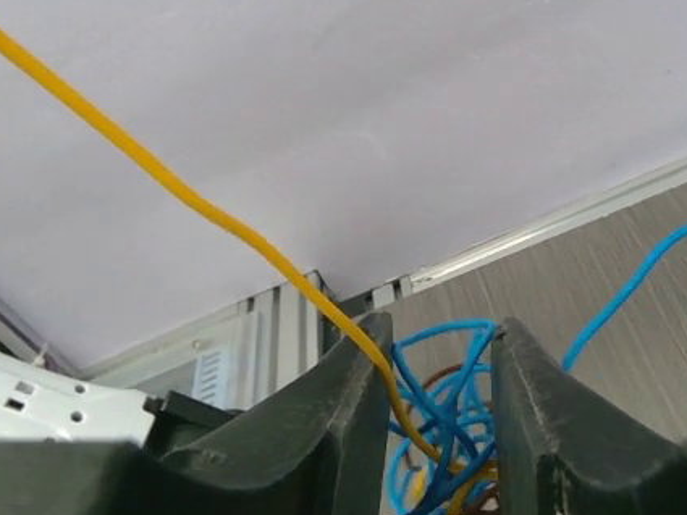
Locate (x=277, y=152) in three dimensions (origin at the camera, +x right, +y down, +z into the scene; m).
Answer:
(-0.058, -0.096, 0.654)

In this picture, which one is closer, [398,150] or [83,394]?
[83,394]

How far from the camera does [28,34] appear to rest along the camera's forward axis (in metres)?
0.586

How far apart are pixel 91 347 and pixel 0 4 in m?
0.362

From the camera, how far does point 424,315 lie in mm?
609

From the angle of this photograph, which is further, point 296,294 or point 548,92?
point 296,294

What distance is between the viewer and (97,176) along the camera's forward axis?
66.5 cm

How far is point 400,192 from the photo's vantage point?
68.3cm

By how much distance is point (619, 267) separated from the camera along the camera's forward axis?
536mm

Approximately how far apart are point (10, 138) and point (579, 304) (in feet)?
1.629

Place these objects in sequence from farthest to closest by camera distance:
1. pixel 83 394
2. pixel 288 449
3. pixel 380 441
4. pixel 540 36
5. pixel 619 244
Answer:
pixel 540 36
pixel 619 244
pixel 83 394
pixel 380 441
pixel 288 449

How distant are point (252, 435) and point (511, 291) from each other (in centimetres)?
51.4

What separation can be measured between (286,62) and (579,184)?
1.017 feet

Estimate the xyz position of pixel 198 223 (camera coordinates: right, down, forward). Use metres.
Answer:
(-0.135, -0.033, 0.697)

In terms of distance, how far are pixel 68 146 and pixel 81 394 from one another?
308mm

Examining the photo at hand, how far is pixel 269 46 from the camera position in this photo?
594 mm

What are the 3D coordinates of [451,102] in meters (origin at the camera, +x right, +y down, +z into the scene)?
(0.099, -0.141, 0.627)

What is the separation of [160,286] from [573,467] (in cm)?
70.6

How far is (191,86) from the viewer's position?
61.4cm

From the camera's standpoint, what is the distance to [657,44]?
1.952ft

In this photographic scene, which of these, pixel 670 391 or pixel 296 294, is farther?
pixel 296 294

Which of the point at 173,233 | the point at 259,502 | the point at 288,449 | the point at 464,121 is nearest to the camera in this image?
the point at 259,502

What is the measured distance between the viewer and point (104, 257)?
718 millimetres
